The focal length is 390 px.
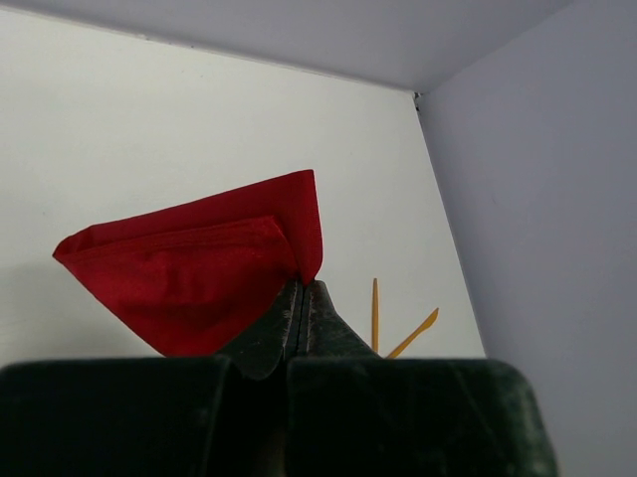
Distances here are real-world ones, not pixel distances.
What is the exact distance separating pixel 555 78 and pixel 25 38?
723 millimetres

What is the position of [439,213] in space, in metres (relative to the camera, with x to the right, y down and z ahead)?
(0.227, -0.060, 0.747)

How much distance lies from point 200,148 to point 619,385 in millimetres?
722

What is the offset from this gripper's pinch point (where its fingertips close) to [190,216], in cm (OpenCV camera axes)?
(-5.0, -2.8, 1.7)

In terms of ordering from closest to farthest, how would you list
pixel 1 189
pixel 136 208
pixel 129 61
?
pixel 1 189 < pixel 136 208 < pixel 129 61

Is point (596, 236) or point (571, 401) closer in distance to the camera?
point (596, 236)

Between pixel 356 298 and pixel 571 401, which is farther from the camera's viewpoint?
pixel 571 401

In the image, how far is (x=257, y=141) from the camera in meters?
0.520

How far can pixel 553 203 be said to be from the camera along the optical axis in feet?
2.146

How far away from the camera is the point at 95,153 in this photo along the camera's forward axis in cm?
39.2

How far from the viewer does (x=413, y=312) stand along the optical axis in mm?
633

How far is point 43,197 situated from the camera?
1.167 ft

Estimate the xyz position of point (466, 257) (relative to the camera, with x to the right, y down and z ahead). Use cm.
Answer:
(28.6, 2.7, 76.6)

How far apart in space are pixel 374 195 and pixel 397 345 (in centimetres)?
24.2

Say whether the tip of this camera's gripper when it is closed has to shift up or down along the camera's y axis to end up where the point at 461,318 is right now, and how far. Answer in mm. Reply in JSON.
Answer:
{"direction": "down", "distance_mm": 120}

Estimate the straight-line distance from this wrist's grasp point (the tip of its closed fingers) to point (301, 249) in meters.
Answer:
0.014

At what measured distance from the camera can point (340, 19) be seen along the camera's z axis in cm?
51.0

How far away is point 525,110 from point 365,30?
1.068 feet

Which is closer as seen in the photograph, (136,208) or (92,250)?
(92,250)

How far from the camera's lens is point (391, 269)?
62.5cm

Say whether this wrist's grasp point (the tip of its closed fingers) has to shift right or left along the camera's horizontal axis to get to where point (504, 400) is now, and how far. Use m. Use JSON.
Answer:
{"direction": "right", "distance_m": 0.021}

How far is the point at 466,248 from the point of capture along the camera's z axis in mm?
769

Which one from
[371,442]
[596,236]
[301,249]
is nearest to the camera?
[371,442]

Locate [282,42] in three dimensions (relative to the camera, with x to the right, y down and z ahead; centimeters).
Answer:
(-5.4, -27.7, 53.0)

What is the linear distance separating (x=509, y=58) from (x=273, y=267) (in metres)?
0.712

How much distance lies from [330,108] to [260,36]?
0.162m

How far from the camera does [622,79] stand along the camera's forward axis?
0.569 meters
